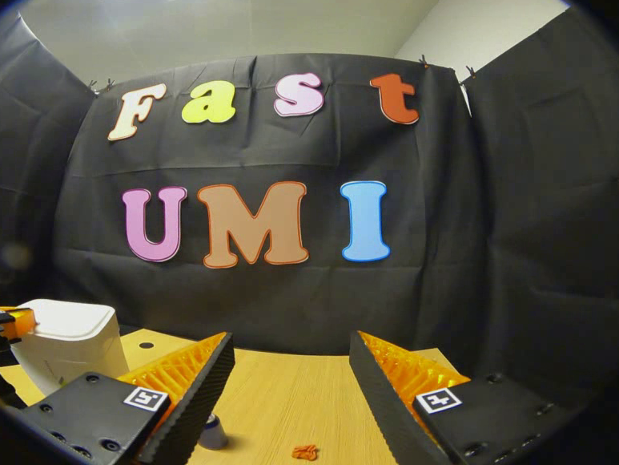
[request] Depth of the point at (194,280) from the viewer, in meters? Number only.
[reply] 0.824
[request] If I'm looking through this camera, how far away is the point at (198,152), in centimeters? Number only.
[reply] 92.3
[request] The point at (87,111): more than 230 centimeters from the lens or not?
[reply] No
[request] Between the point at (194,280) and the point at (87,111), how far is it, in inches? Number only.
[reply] 54.1
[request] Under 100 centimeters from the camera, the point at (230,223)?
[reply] Yes
